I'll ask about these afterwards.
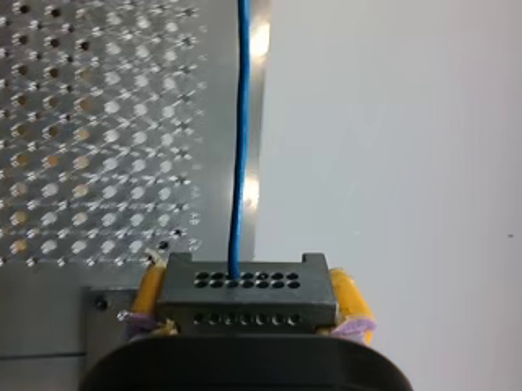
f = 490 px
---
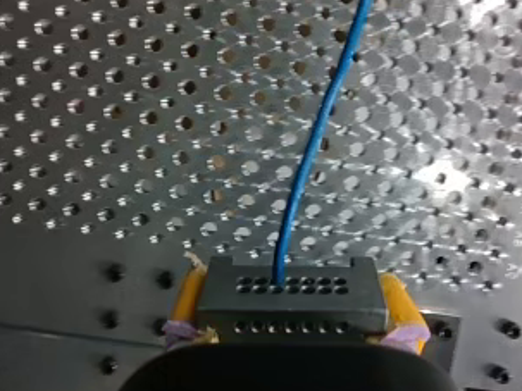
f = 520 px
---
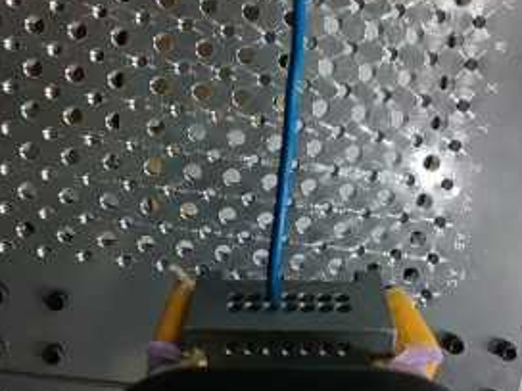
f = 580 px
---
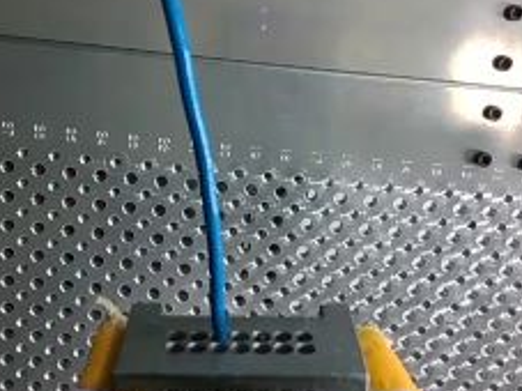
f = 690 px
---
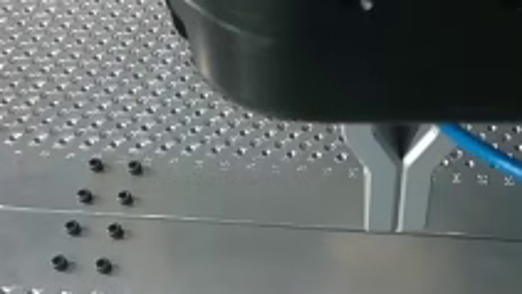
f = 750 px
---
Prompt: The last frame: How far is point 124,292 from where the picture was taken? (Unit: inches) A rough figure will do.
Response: 20 in

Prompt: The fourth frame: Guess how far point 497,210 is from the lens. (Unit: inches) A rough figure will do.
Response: 18 in

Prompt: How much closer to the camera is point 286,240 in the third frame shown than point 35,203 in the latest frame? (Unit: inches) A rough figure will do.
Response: 11 in

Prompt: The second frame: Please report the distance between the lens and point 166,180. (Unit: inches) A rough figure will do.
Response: 12 in

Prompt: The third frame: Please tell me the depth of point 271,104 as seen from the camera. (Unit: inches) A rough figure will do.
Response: 11 in

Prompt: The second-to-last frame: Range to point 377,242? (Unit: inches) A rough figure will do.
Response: 19 in

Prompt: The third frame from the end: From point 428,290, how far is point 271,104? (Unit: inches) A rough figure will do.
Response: 5 in

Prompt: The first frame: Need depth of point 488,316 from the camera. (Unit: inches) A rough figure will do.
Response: 18 in

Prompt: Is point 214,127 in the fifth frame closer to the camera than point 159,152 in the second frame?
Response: no

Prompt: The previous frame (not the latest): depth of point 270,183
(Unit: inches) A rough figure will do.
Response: 18 in

